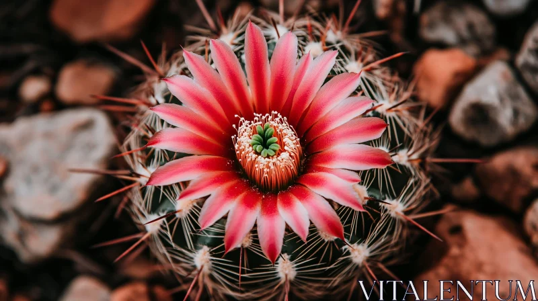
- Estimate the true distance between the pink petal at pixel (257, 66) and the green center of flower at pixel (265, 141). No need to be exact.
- 0.02 meters
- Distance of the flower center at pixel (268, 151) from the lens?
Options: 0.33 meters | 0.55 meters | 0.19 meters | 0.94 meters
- 0.19 meters
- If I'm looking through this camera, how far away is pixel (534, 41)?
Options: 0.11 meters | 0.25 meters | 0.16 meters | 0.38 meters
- 0.25 meters
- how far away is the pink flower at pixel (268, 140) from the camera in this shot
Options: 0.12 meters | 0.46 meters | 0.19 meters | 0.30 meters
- 0.19 meters
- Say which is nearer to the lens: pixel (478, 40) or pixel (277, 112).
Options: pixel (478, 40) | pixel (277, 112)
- pixel (277, 112)
